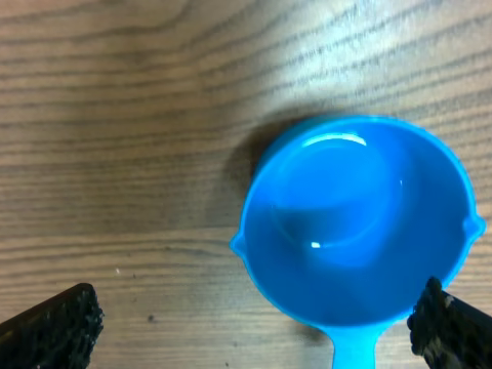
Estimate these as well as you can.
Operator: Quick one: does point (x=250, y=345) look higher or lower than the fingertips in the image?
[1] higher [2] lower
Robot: 2
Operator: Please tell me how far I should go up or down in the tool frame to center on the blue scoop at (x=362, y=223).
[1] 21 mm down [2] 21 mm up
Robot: 1
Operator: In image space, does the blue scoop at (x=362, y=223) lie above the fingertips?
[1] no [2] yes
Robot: 2
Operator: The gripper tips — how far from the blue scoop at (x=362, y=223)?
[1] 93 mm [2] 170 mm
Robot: 1
